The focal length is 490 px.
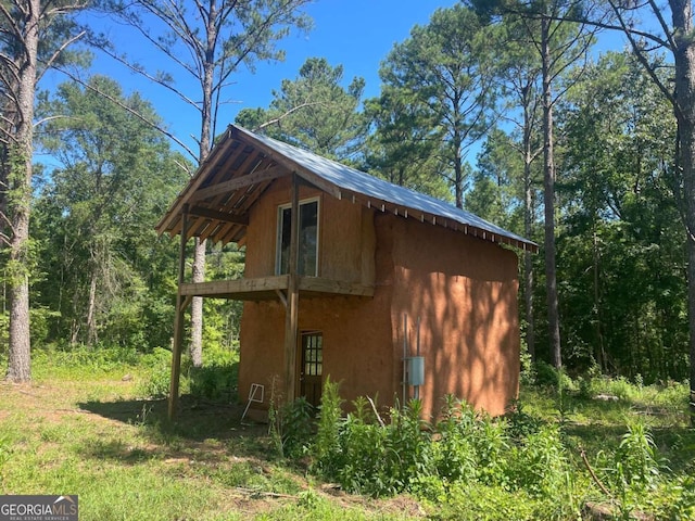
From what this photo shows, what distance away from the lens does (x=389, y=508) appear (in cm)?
541

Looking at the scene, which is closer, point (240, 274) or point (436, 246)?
point (436, 246)

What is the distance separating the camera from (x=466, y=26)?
21406 millimetres

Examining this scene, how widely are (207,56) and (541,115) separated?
1567 cm

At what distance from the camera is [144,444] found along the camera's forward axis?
7.95 m

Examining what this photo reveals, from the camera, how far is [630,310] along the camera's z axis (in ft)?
67.5

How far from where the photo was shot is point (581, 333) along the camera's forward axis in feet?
71.6

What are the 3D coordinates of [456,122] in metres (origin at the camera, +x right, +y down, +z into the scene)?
(5.11, -6.49, 23.09)

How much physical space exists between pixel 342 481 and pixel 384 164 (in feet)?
64.6

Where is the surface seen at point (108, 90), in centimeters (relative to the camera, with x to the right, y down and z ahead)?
(-1221, -867, 2514)

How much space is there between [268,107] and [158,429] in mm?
21783

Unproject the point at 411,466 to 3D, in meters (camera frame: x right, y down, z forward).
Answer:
(0.79, 2.55, 6.11)

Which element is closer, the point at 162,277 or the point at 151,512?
the point at 151,512

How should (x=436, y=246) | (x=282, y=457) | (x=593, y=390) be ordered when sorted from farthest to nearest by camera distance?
1. (x=593, y=390)
2. (x=436, y=246)
3. (x=282, y=457)

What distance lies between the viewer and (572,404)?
42.1 feet

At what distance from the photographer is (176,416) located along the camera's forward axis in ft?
34.0

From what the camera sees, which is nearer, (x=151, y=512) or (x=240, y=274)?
(x=151, y=512)

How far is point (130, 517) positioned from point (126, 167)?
23.6m

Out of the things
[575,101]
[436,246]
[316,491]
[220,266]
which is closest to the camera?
[316,491]

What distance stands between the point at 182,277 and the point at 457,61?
17049 mm

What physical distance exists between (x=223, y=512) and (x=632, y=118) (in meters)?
22.7

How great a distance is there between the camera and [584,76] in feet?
71.8

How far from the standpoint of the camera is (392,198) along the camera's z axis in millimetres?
9125
